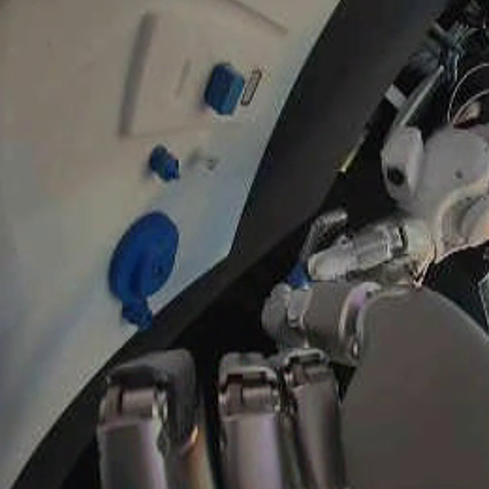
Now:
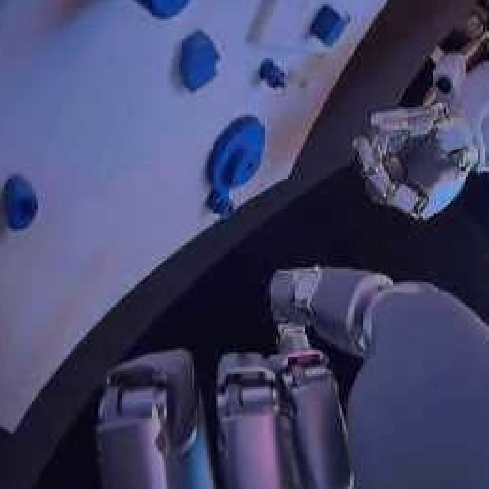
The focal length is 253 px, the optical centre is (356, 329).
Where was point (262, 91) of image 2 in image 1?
[156, 186]
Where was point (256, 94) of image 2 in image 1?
[149, 192]
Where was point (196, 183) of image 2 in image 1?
[103, 300]
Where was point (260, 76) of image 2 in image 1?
[151, 168]
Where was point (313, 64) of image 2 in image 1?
[221, 138]
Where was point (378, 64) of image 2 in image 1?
[317, 117]
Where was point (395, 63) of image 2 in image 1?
[339, 111]
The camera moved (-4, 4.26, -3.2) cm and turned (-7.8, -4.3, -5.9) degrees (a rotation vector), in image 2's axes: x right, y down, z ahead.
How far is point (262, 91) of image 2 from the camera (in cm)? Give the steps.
Match in image 1: (156, 186)
Lens distortion: too large to triangulate
Depth ~ 16.1 cm
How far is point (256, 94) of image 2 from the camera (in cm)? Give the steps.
Match in image 1: (149, 192)
Lens distortion: too large to triangulate
Depth ~ 15.8 cm
